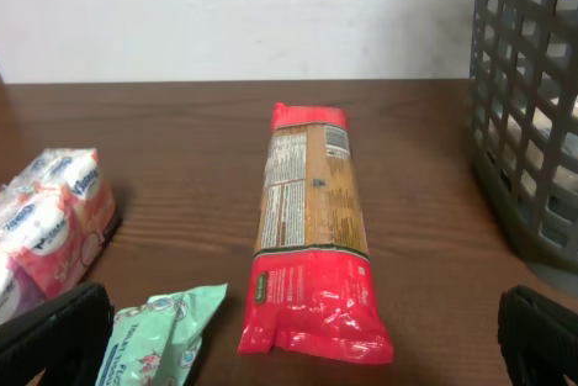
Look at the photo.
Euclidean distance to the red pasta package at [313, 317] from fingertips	6.3 in
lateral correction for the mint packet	Left
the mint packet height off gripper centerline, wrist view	4.1 in down
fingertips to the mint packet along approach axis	2.9 in
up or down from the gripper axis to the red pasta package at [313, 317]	Down
